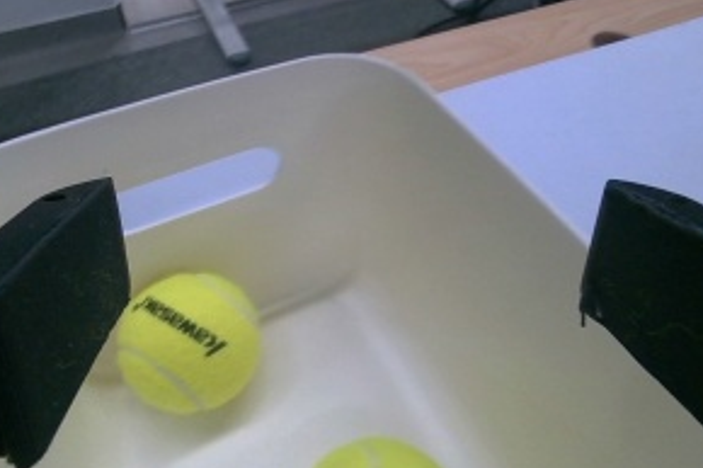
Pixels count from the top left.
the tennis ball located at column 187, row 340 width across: 63 millimeters
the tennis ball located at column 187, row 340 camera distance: 232 millimeters
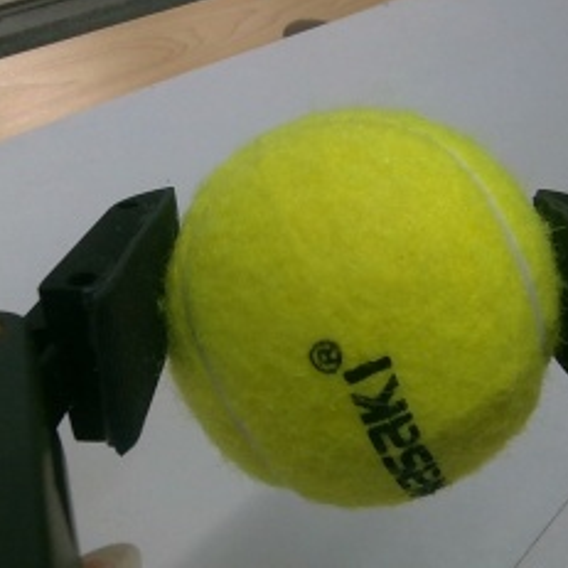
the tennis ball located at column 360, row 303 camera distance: 76 millimeters
